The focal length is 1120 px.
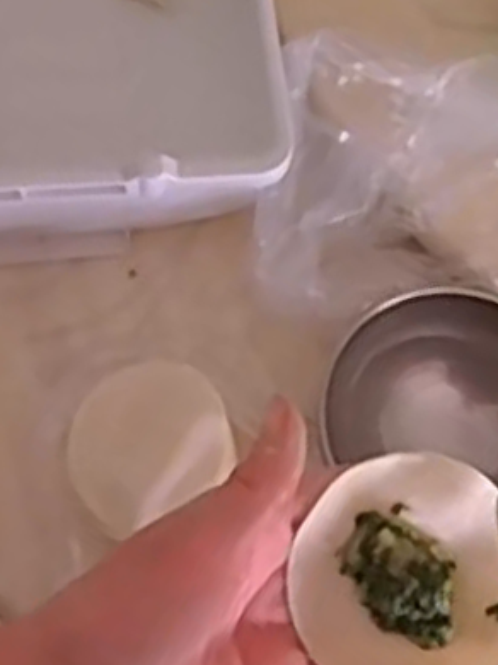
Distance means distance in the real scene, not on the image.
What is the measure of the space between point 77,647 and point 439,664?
115 mm

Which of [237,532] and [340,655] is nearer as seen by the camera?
[237,532]

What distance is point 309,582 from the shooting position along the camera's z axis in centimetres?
37.3

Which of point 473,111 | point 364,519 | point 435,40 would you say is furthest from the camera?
point 435,40

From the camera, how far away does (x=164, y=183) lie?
503 mm

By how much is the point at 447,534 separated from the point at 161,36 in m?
0.375

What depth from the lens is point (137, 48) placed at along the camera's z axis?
637mm

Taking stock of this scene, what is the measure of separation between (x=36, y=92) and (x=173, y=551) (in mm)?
364

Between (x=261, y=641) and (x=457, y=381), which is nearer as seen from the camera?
(x=261, y=641)

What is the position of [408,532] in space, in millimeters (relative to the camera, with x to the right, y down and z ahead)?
(51, 63, 371)

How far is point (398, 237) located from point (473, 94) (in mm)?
87

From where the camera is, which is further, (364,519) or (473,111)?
(473,111)

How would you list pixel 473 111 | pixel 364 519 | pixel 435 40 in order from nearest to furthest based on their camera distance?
1. pixel 364 519
2. pixel 473 111
3. pixel 435 40

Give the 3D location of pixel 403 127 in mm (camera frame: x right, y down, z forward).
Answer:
(73, -97, 523)

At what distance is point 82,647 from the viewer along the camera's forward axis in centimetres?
32.9

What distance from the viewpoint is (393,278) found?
0.578 metres

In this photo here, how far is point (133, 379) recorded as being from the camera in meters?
0.520

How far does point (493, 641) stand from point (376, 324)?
0.203m

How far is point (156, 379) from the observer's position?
522 millimetres

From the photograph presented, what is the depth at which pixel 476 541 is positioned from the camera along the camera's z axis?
370 mm

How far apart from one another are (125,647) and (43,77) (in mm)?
383

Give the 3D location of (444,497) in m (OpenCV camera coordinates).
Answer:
(0.062, 0.052, 0.371)

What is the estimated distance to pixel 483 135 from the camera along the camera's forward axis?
1.757 feet
